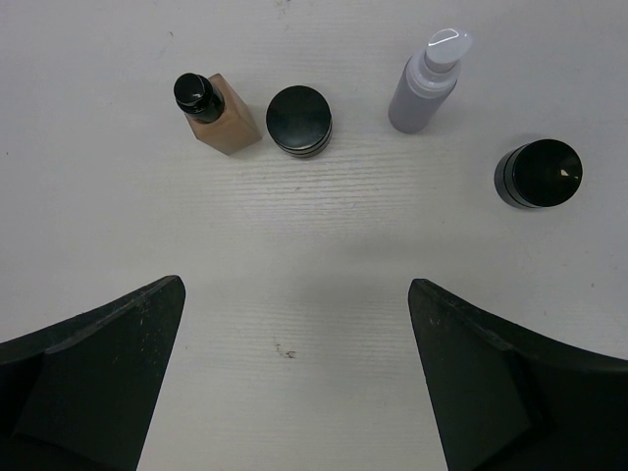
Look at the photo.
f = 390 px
Prompt: Not the length, the width: how wide is the black compact near x=299, y=122?
A: 1.7 inches B: 0.9 inches
Response: A

Prompt: Looking at this photo, what's the depth of the tan bottle near x=221, y=122?
A: 14.1 inches B: 9.1 inches
Response: B

Prompt: Compute the depth of the pale spray bottle near x=430, y=74 in camera coordinates.
A: 5.3 inches B: 7.6 inches C: 11.1 inches D: 16.1 inches
Response: B

Prompt: Estimate how far from the lens the black compact near x=299, y=122 is.
A: 5.2 inches B: 2.6 inches C: 10.2 inches D: 1.3 inches
Response: C

